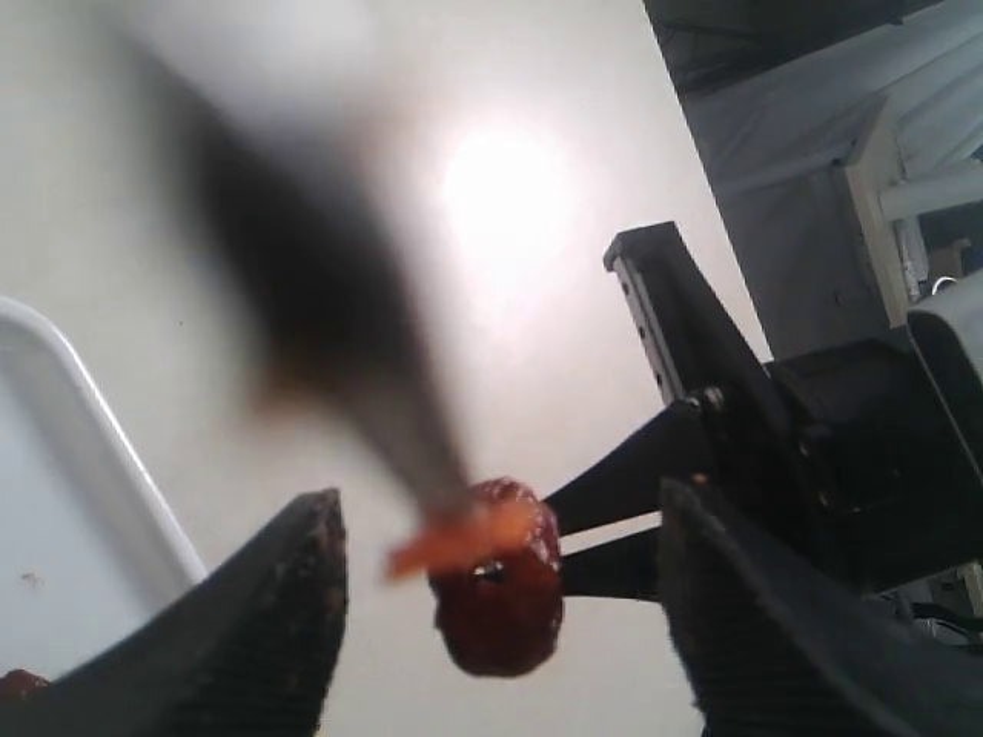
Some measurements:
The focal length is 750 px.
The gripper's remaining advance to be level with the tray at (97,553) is 10.7 centimeters.
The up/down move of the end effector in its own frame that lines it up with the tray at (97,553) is 8.2 centimeters down.
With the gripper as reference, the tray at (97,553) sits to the left.
